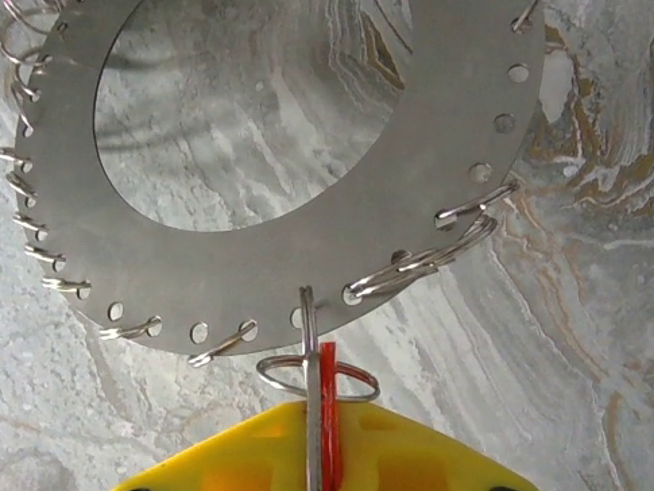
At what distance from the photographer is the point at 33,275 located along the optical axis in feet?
0.561

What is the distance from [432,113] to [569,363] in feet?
0.371

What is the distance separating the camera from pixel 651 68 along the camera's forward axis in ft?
0.535

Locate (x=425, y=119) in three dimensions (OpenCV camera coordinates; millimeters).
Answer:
(19, -25, 104)

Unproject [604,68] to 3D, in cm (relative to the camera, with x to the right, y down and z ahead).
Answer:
(8.6, -5.5, 16.3)

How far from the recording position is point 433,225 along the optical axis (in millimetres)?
101

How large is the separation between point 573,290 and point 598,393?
0.036m

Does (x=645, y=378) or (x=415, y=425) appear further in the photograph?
(x=645, y=378)

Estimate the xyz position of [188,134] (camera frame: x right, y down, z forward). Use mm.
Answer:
(-44, -35, 165)

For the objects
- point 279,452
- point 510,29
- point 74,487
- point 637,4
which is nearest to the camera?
point 279,452

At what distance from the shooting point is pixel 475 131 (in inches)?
4.02

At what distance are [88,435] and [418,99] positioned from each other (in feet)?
0.509

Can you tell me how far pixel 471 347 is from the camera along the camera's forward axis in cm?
17.5

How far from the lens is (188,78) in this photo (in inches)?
6.41

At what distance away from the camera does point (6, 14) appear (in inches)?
6.31

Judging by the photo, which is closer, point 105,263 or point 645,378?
point 105,263

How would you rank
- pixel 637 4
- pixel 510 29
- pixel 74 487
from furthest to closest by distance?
pixel 74 487, pixel 637 4, pixel 510 29

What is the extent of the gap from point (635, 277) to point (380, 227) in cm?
11.4

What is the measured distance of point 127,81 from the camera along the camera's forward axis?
16.3 cm

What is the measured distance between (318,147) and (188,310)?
7.7 centimetres

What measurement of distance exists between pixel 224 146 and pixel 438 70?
82 mm

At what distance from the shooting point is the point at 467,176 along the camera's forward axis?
0.333 ft
